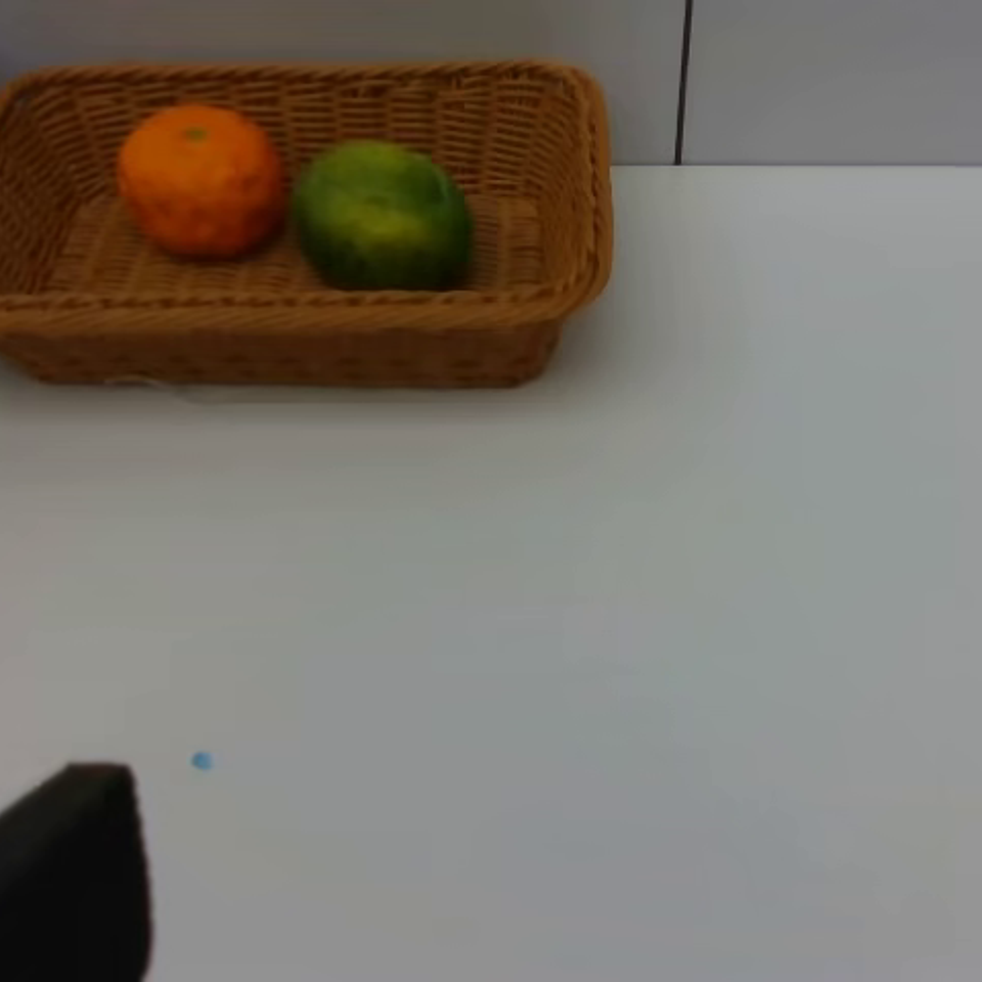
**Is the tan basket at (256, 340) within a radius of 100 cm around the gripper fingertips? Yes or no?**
Yes

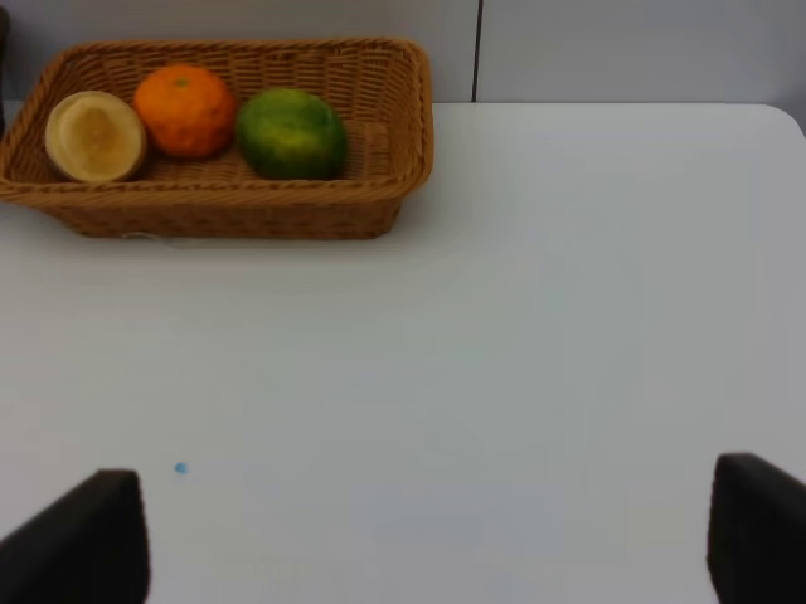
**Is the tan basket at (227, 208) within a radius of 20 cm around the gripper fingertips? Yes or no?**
No

